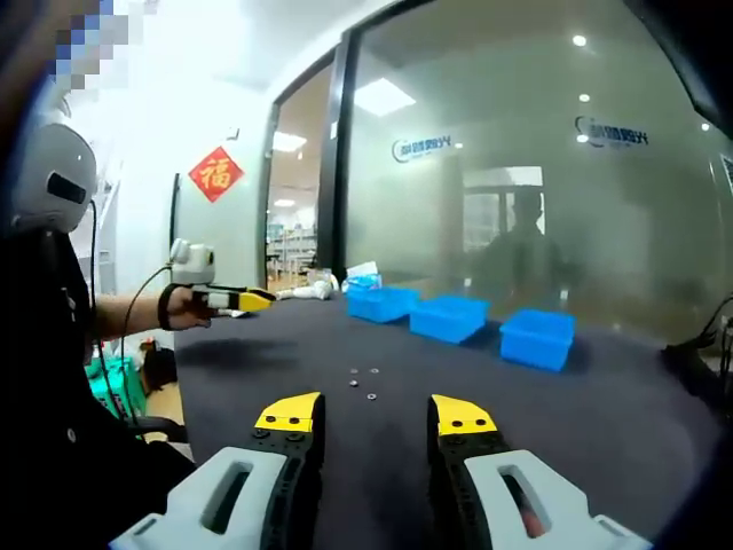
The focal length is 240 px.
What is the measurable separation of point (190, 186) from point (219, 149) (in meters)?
0.351

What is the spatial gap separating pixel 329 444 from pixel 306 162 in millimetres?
1578

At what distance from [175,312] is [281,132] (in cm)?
185.1

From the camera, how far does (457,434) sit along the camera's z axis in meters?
0.071

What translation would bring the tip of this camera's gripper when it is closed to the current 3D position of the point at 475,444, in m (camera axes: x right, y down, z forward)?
(0.022, 0.000, -0.063)

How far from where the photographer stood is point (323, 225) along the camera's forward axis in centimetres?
104.9

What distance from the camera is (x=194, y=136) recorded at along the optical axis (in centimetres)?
115.9

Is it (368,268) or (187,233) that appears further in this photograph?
(187,233)

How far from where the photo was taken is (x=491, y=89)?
520mm

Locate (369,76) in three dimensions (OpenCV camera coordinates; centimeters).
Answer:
(-4.1, -98.6, 84.8)

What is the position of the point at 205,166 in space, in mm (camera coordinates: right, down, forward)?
(-1259, -846, 1290)

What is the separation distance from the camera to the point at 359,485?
0.426 ft

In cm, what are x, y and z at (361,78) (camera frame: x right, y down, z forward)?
(-8.2, -100.8, 88.2)

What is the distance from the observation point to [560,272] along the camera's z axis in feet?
1.622

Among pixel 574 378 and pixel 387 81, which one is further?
pixel 387 81

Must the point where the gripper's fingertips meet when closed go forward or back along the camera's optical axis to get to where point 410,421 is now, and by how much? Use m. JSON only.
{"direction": "forward", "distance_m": 0.083}

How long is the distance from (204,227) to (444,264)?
1624mm

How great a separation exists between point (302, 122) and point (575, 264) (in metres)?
1.751

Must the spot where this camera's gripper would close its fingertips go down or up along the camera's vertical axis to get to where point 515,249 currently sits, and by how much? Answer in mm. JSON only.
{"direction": "up", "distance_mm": 145}

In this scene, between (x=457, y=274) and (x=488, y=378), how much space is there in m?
0.464

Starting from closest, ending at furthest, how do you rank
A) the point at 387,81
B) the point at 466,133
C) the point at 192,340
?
the point at 192,340 < the point at 466,133 < the point at 387,81

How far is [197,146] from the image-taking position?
1.201m

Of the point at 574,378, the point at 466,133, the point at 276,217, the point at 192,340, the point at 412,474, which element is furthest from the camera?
the point at 276,217

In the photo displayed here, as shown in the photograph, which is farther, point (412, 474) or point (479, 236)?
point (479, 236)

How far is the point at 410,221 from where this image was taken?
807 mm

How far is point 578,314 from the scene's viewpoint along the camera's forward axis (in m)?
0.463

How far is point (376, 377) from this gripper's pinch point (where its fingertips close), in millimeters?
184
